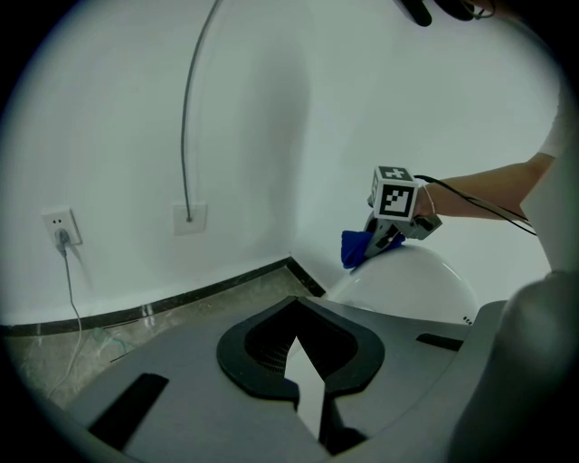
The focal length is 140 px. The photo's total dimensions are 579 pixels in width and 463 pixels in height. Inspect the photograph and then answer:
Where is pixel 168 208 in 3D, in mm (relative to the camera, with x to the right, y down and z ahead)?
(-294, -53, 260)

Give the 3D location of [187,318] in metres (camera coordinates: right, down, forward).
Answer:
(-0.414, 0.354, 0.409)

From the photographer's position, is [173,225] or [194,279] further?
[194,279]

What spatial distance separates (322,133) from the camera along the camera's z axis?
0.44 m

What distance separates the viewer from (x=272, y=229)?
598 millimetres

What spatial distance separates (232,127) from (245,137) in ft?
0.13

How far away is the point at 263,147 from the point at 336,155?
0.40 meters

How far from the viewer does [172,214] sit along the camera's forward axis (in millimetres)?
274

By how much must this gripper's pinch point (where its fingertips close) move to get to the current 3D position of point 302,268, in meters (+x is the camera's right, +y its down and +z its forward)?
(0.060, 0.179, 0.711)

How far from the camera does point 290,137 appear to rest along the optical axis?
0.37m

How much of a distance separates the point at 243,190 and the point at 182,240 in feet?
0.77

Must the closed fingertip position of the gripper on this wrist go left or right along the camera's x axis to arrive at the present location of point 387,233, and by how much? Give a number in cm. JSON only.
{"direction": "right", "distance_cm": 17.6}

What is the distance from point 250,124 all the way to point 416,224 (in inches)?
16.25

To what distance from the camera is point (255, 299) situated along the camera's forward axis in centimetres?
62.6

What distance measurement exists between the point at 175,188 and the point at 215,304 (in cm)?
50.8

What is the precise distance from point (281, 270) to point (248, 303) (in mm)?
317

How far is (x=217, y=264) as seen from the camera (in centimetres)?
48.2

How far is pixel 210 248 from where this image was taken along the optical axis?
419 millimetres

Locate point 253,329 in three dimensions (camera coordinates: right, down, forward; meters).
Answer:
(-0.020, 0.053, 0.062)

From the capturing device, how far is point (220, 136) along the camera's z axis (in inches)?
9.83

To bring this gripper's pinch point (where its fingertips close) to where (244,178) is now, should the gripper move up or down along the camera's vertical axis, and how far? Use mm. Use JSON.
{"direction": "up", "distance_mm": 201}

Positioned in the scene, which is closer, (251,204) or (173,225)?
(173,225)

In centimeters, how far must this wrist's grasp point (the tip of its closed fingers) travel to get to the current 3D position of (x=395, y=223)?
21.1

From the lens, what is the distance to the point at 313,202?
0.71m

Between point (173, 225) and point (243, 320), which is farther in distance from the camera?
point (173, 225)

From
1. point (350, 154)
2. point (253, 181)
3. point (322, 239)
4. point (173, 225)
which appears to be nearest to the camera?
point (173, 225)

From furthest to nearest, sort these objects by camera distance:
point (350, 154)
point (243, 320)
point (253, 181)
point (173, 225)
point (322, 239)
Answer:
point (322, 239) → point (350, 154) → point (253, 181) → point (173, 225) → point (243, 320)
